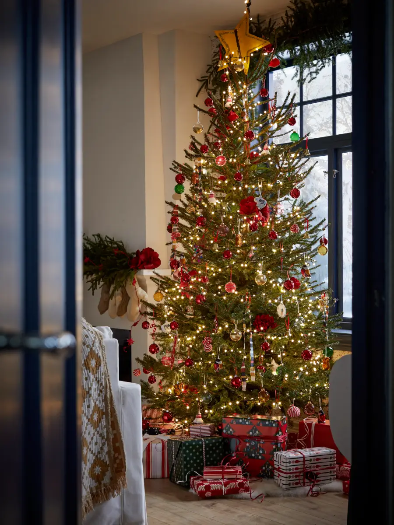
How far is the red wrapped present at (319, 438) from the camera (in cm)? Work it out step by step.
Edges: (297, 440), (347, 460)
Real size: about 31.2 cm
Size in the image = sqrt((347 - 297)^2 + (460 - 440)^2) = 54 px
Focal length: about 600 px
Depth = focal length * real size / size in the image = 600 * 31.2 / 54 = 346.7 cm
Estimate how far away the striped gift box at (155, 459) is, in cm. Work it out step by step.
Edges: (155, 435), (155, 478)
Real size: about 24.6 cm
Size in the image = 478 - 435 = 43 px
Depth = focal length * real size / size in the image = 600 * 24.6 / 43 = 343.3 cm
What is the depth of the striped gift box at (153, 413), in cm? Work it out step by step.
Edges: (142, 413), (162, 413)
Real size: about 14.6 cm
Size in the image = 162 - 142 = 20 px
Depth = focal length * real size / size in the image = 600 * 14.6 / 20 = 438.0 cm
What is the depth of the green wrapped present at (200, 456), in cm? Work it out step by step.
Edges: (167, 452), (229, 452)
Real size: about 33.5 cm
Size in the image = 229 - 167 = 62 px
Depth = focal length * real size / size in the image = 600 * 33.5 / 62 = 324.2 cm
